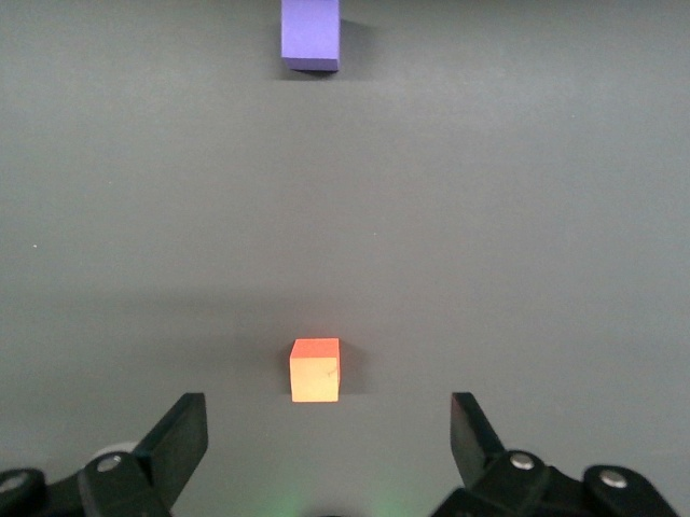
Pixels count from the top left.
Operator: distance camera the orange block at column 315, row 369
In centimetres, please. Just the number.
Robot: 53.2
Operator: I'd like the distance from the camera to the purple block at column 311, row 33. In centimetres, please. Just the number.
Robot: 44.7
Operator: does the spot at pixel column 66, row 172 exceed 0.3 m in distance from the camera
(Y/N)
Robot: Y
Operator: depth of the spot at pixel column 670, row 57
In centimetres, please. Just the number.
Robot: 50.0
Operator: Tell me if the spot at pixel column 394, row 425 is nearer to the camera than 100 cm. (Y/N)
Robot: Y
